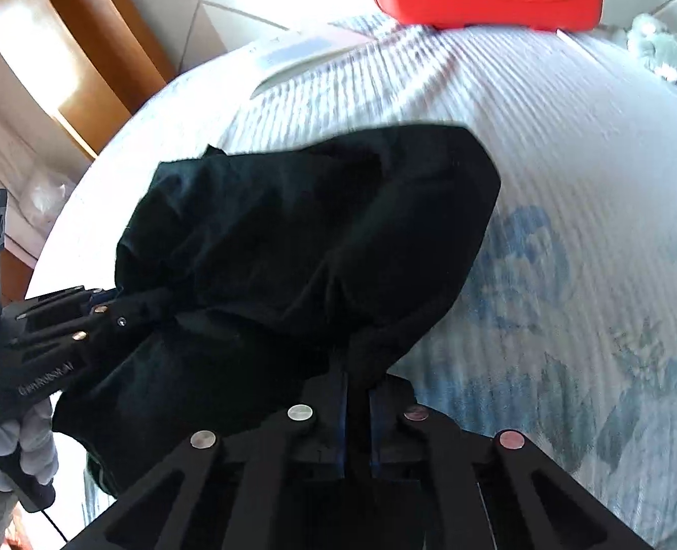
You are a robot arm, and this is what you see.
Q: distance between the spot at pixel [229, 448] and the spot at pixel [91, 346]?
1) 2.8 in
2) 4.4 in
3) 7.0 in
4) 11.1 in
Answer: 2)
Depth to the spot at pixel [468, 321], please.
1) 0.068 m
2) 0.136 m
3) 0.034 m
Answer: 2)
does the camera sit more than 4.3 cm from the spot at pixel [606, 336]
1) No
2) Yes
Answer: 2)
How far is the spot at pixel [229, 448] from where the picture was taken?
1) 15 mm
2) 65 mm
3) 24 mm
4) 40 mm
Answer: 2)
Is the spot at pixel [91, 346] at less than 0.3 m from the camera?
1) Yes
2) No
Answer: 1)
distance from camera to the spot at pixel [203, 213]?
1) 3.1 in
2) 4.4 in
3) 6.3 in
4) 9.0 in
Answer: 3)
